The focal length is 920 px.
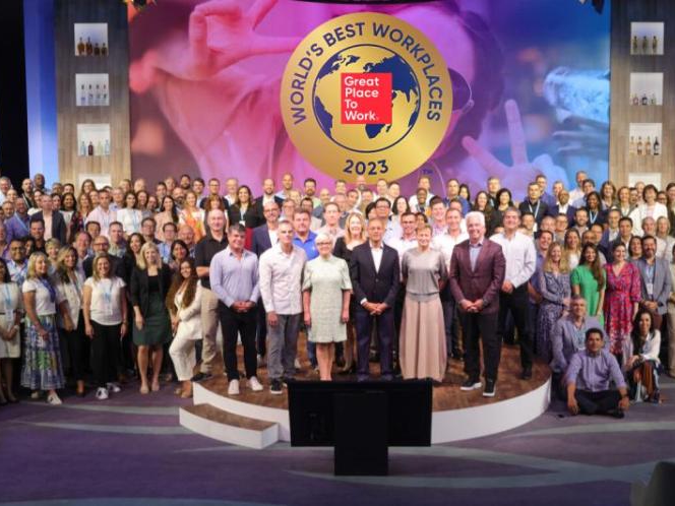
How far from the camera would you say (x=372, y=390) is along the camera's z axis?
20.1 feet

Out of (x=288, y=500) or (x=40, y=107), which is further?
(x=40, y=107)

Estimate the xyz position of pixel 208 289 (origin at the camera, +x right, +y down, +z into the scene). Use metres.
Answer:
(-1.14, 0.32, 8.32)

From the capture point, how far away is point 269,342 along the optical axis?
25.0ft

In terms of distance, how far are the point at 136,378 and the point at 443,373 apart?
3.27 meters

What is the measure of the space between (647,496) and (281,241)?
12.3 ft

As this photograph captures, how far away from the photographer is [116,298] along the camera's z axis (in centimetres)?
843

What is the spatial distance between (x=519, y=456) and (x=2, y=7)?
407 inches

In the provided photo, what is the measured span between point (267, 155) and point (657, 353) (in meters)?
6.93

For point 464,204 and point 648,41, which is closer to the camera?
point 464,204

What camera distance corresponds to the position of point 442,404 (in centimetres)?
717

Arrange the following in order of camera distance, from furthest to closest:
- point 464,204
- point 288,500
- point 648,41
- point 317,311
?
point 648,41, point 464,204, point 317,311, point 288,500

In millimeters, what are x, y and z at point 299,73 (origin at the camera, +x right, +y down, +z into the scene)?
(-543, -2582, 13323)

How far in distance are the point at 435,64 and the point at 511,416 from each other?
23.4ft

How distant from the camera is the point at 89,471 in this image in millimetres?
6439

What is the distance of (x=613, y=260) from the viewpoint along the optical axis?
8491 millimetres

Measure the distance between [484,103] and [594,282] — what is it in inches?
221

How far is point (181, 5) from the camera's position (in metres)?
13.2

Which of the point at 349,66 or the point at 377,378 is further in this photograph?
the point at 349,66

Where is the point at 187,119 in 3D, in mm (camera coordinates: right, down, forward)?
(-2130, -1907, 13303)

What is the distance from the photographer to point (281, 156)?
13465 millimetres

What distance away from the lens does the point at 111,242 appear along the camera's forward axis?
29.6 ft

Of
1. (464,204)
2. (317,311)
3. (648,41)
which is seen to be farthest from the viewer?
(648,41)
